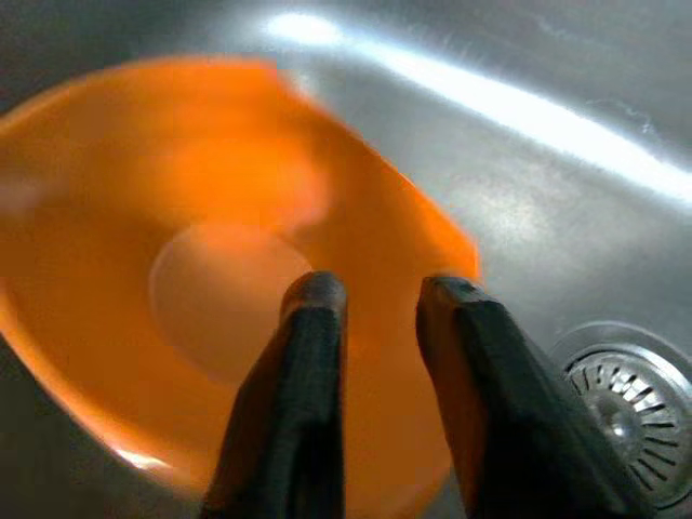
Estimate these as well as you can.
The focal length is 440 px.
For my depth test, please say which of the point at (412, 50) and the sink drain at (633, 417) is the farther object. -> the point at (412, 50)
